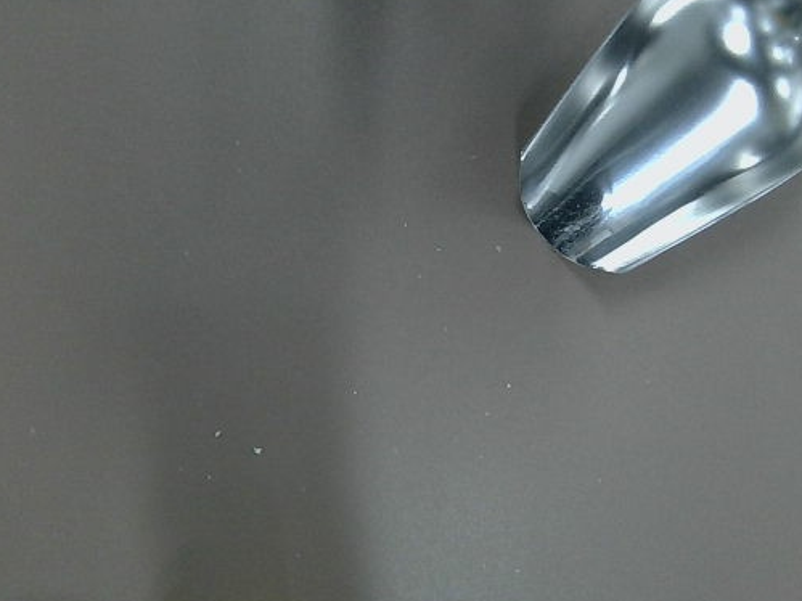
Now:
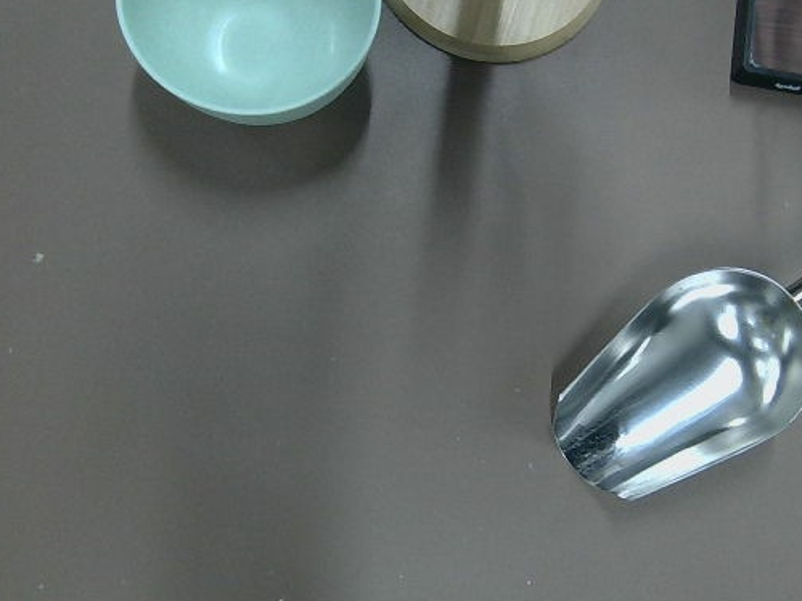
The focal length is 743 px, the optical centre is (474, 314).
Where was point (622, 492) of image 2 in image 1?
[612, 265]
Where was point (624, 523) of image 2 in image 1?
[618, 304]
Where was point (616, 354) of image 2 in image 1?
[587, 93]
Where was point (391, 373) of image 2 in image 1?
[312, 152]
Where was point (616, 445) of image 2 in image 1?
[599, 209]
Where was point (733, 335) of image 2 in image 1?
[744, 48]
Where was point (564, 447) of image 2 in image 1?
[537, 221]
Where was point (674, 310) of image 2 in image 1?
[661, 23]
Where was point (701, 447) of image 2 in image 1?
[708, 198]
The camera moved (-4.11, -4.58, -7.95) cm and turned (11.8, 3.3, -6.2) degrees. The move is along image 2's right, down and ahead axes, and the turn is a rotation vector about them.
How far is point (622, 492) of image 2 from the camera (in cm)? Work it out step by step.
In image 1: (612, 265)
Lens distortion: small
Corrected for the turn = (612, 265) rotated by (-11.8, -3.3, 6.2) degrees = (565, 431)
Parallax in y = 431 − 492 = -61 px
Pixels from centre = 431 − 314 = 117 px
Depth = (focal length × move down − pixels from centre × move ahead) ÷ parallax = (743 × (-4.58) − 117 × (-7.95)) ÷ (-61) = (-3402.94 − (-930.15)) ÷ (-61) = -2472.79 ÷ (-61) = 40.5 cm
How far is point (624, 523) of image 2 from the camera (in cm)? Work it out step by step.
In image 1: (618, 304)
Lens distortion: small
Corrected for the turn = (618, 304) rotated by (-11.8, -3.3, 6.2) degrees = (568, 472)
Parallax in x = 568 − 624 = -56 px
Pixels from centre = 568 − 474 = 94 px
Depth = (focal length × move right − pixels from centre × move ahead) ÷ parallax = (743 × (-4.11) − 94 × (-7.95)) ÷ (-56) = (-3053.73 − (-747.3)) ÷ (-56) = -2306.43 ÷ (-56) = 41.2 cm
